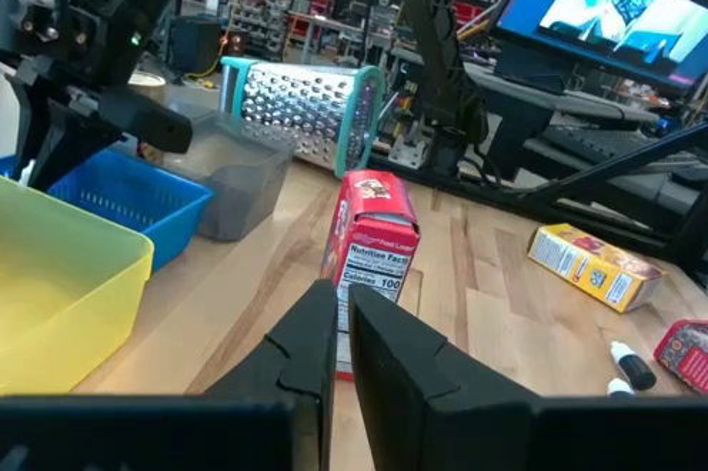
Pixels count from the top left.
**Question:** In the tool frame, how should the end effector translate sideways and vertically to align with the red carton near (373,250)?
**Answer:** right: 32 millimeters, down: 56 millimeters

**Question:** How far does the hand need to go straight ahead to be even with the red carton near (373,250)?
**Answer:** 156 millimeters

